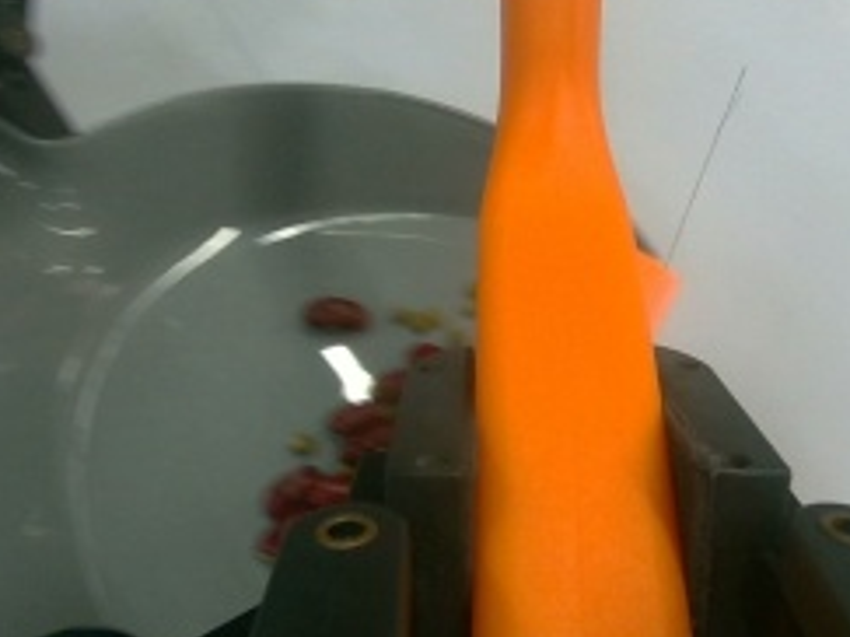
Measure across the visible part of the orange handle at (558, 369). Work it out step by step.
Actual size ≈ 2.2 cm
Opposite edges: (475, 374), (657, 364)
Apparent size = sqrt((657 - 475)^2 + (374 - 364)^2) = 182 px
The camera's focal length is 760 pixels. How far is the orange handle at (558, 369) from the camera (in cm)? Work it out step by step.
Distance = focal length * actual size / apparent size = 760 * 2.2 / 182 = 9.2 cm
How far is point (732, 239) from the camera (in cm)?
23.6
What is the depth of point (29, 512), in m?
0.178
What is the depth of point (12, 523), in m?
0.176
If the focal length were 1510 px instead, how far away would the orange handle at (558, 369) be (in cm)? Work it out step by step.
Distance = focal length * actual size / apparent size = 1510 * 2.2 / 182 = 18.3 cm
